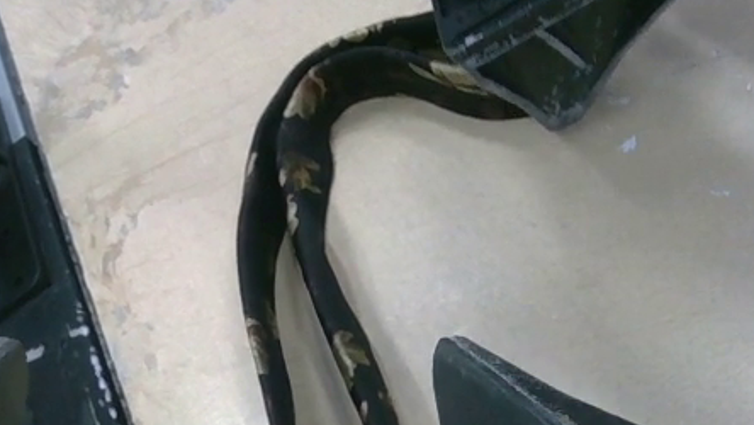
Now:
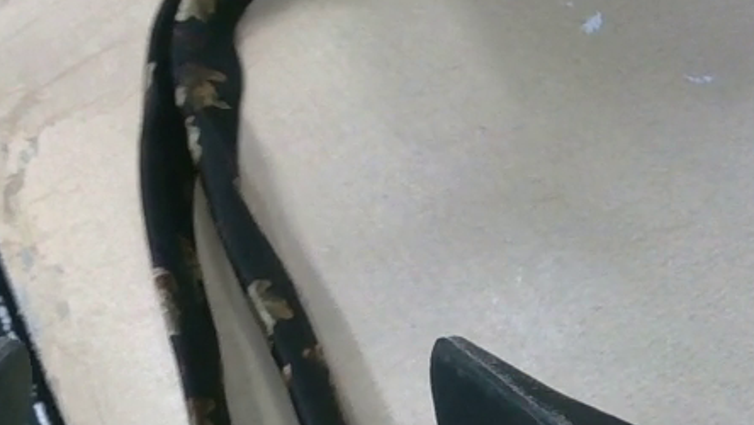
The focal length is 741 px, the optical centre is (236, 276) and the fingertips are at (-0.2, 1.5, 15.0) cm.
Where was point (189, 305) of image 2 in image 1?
[274, 353]
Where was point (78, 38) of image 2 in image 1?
[180, 134]
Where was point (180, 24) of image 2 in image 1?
[286, 120]
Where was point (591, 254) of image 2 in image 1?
[626, 332]
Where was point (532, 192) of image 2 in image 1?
[575, 279]
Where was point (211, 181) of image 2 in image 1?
[304, 247]
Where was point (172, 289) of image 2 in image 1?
[261, 337]
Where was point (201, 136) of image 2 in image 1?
[298, 211]
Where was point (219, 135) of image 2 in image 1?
[311, 213]
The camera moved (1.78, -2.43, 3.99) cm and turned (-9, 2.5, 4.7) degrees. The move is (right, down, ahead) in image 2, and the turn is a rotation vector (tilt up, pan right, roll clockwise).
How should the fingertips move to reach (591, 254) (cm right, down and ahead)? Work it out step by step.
In image 1: (626, 332)
Lens distortion: small
With the camera's turn undone = (626, 332) rotated by (9, -2.5, -4.7) degrees = (585, 185)
Shift in y = 185 − 254 = -69 px
Pixels from centre = 185 − 276 = -91 px
Depth = (focal length × move down − pixels from centre × move ahead) / shift = (741 × (-2.43) − (-91) × 3.99) / (-69) = (-1800.63 − (-363.09)) / (-69) = -1437.54 / (-69) = 20.8 cm
Right of the camera = (x − centre x) × depth / focal length = (591 − 236) × 20.8 / 741 = 10.0 cm
Down from the camera = (y − centre y) × depth / focal length = (254 − 276) × 20.8 / 741 = -0.6 cm
From the fingertips = (right, down, depth) − fingertips = (10.0, -0.6, 20.8) − (-0.2, 1.5, 15.0) = (10.2, -2.1, 5.8) cm
Between the fingers? no
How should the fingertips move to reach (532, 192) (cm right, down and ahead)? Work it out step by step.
In image 1: (575, 279)
Lens distortion: small
With the camera's turn undone = (575, 279) rotated by (9, -2.5, -4.7) degrees = (536, 136)
Shift in y = 136 − 192 = -56 px
Pixels from centre = 136 − 276 = -140 px
Depth = (focal length × move down − pixels from centre × move ahead) / shift = (741 × (-2.43) − (-140) × 3.99) / (-56) = (-1800.63 − (-558.6)) / (-56) = -1242.03 / (-56) = 22.2 cm
Right of the camera = (x − centre x) × depth / focal length = (532 − 236) × 22.2 / 741 = 8.9 cm
Down from the camera = (y − centre y) × depth / focal length = (192 − 276) × 22.2 / 741 = -2.5 cm
From the fingertips = (right, down, depth) − fingertips = (8.9, -2.5, 22.2) − (-0.2, 1.5, 15.0) = (9.1, -4.0, 7.2) cm
Between the fingers? no
